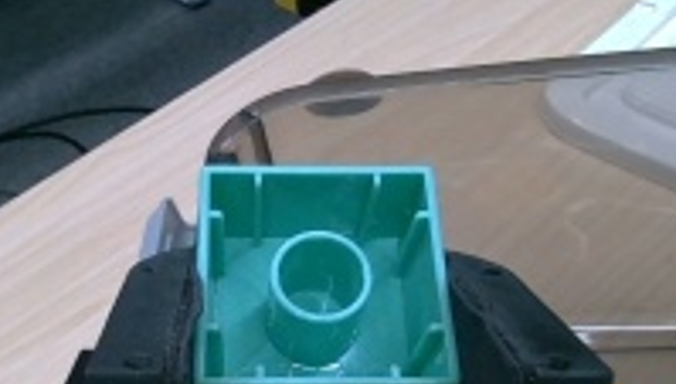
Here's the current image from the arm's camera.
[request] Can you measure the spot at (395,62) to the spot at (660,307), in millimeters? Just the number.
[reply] 239
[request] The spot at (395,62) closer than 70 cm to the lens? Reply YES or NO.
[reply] YES
